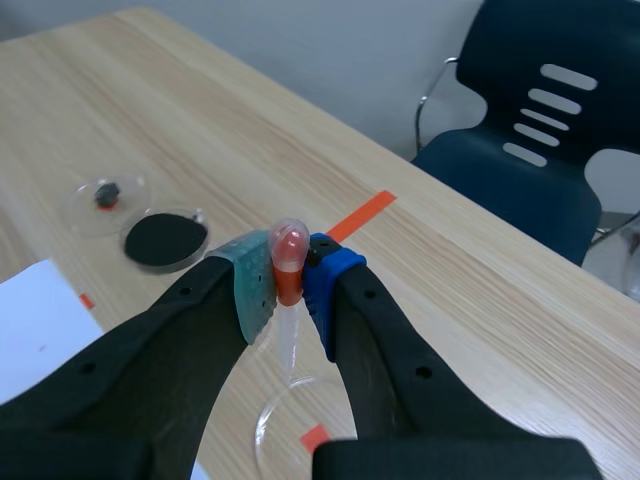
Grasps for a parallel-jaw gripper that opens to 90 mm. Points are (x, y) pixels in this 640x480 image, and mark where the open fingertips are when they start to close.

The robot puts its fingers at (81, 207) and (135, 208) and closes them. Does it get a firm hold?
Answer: No

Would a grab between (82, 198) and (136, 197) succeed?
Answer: Yes

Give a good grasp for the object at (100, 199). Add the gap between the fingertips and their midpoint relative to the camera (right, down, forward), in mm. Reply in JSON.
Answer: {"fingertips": [[87, 206], [130, 189]], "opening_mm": 48, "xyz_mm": [-242, -45, 433]}

